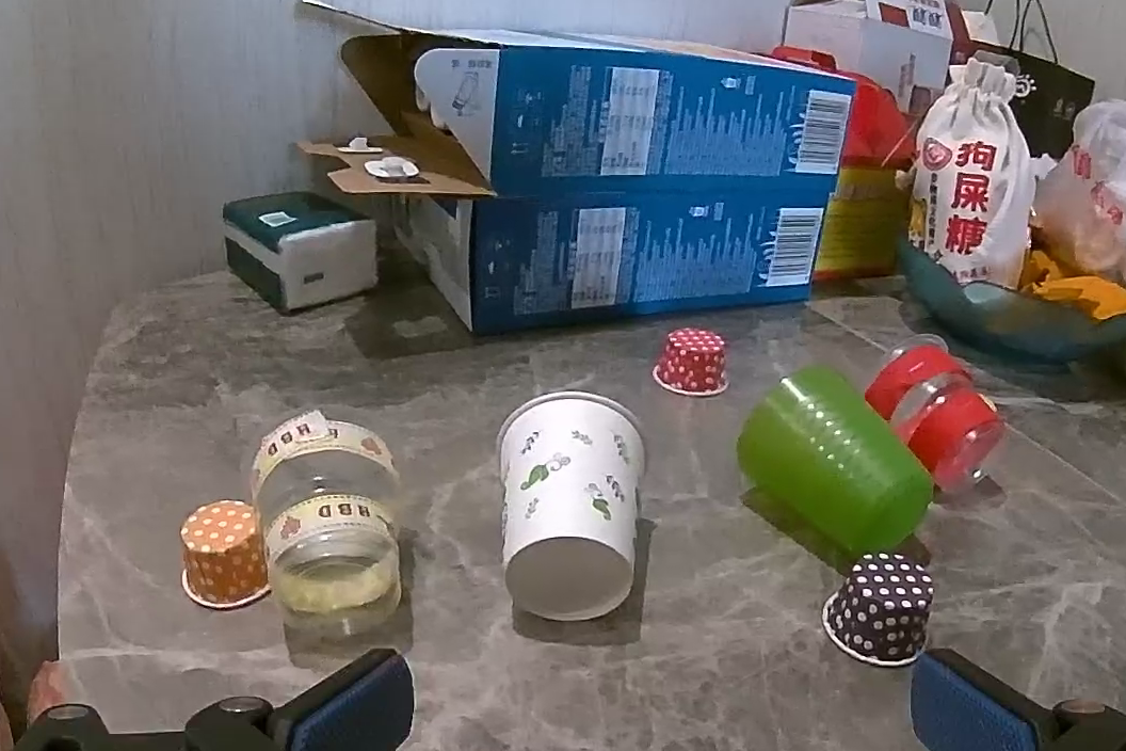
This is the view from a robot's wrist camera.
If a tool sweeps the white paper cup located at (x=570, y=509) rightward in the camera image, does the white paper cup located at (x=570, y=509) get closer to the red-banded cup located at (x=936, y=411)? Yes
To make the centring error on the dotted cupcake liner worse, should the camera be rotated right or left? Left
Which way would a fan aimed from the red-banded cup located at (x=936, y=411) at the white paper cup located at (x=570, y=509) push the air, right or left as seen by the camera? Left
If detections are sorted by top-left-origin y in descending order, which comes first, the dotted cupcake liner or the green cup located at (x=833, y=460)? The dotted cupcake liner
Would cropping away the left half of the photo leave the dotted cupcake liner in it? Yes
